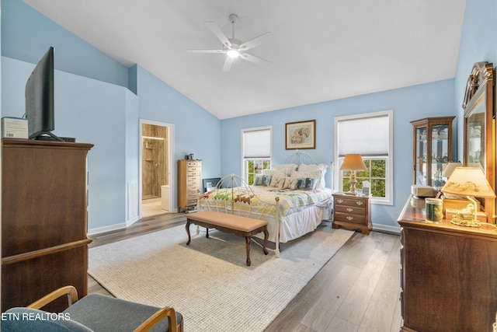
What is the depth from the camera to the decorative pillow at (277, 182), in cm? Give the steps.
Edge pixels: (269, 186), (286, 177)
True size across the line of sight: about 40.4 cm
Apparent size = sqrt((286 - 269)^2 + (186 - 177)^2) = 19 px
Focal length: about 230 px
Depth = focal length * true size / apparent size = 230 * 40.4 / 19 = 489.1 cm
